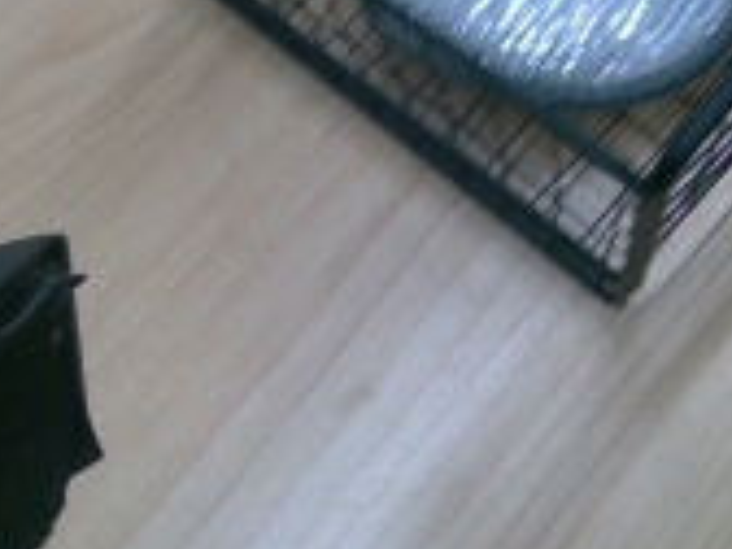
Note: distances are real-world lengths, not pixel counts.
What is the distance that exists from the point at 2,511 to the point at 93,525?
14.8 centimetres

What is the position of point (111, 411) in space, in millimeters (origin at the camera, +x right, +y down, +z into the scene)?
(-58, 31, 223)

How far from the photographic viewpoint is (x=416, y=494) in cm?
20.4

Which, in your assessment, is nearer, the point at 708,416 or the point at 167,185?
the point at 708,416

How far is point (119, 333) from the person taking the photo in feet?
0.747

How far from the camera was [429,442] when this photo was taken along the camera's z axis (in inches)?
8.11

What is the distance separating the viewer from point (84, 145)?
243 mm

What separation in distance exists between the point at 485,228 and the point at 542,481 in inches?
2.24

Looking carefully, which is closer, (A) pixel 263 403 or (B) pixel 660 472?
(B) pixel 660 472

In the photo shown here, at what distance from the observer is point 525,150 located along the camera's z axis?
21.1cm

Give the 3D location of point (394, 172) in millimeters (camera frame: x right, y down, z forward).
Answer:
(7, -24, 224)

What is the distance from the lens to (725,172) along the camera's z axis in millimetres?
205

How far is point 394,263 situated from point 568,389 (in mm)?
48

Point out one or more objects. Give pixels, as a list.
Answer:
- basket (612,267)

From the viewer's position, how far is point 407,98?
0.715 ft

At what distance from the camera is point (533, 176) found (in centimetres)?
21.0

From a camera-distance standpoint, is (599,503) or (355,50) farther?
(355,50)

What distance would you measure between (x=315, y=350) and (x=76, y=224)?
0.232 feet
